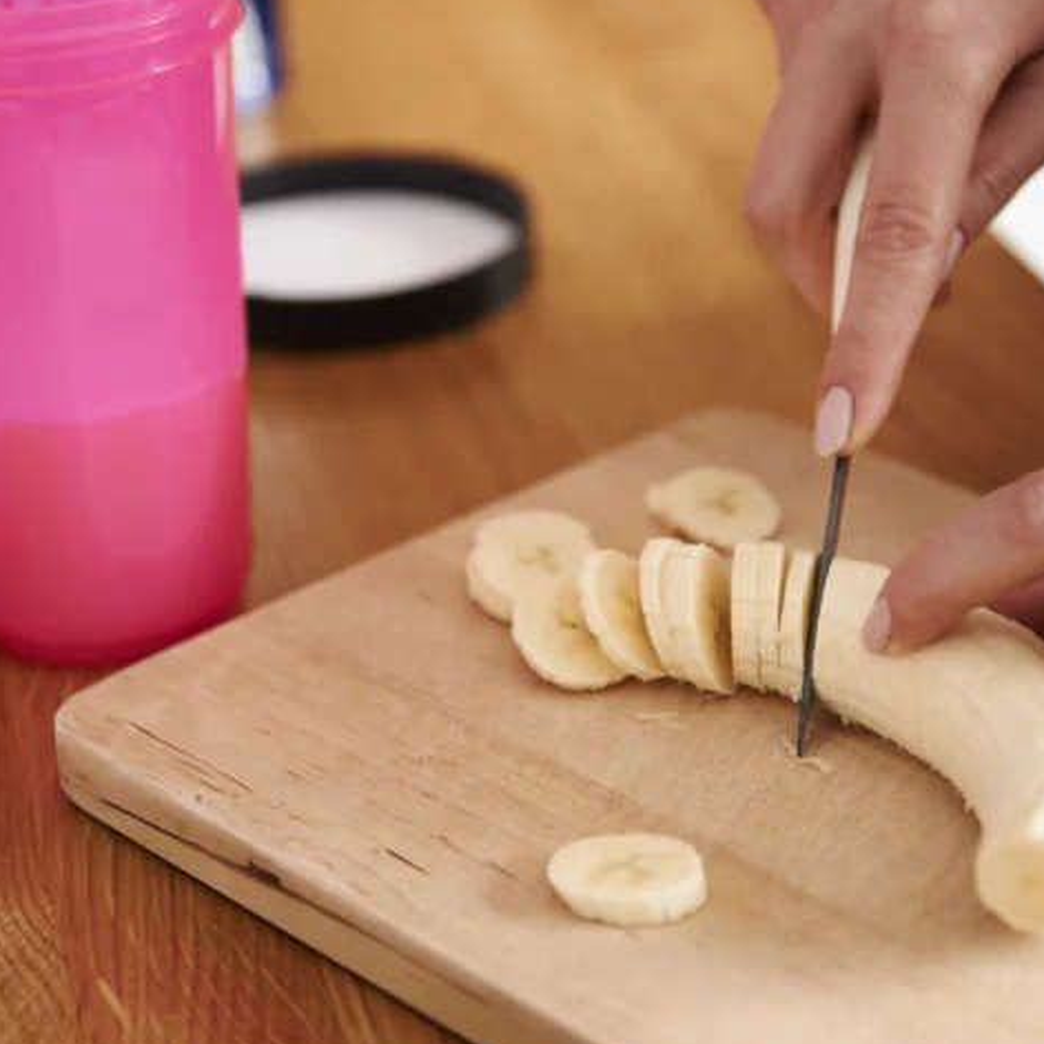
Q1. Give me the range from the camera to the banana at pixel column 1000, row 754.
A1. 69.0 cm.

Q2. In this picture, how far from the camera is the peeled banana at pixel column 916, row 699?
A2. 71.4 cm.

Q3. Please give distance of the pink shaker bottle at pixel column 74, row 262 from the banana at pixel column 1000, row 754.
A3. 22.4 cm.

